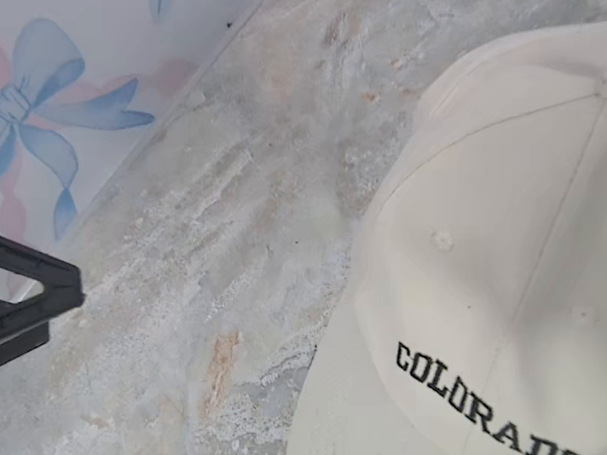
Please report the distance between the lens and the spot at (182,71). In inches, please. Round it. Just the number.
22

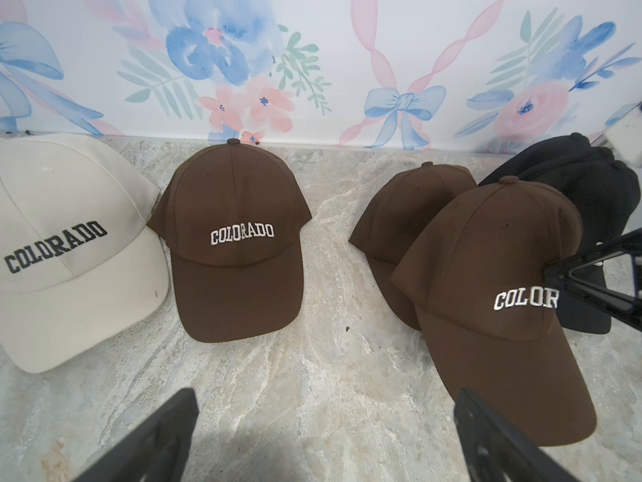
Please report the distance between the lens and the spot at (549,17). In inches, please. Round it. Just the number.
15

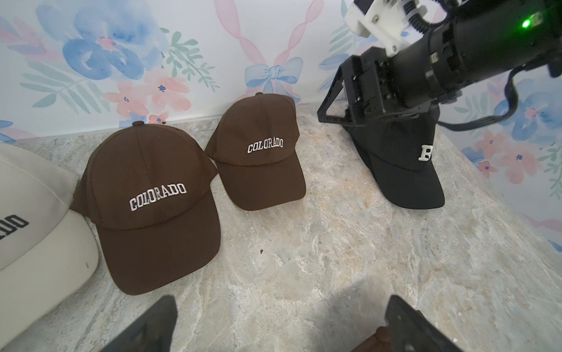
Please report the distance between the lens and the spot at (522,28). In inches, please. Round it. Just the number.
6

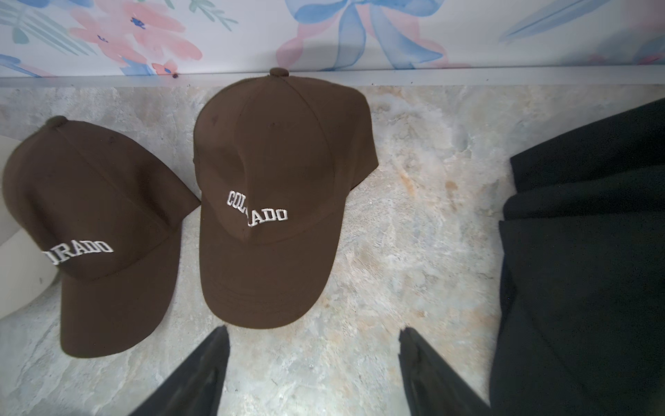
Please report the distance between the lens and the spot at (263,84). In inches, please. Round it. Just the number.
7

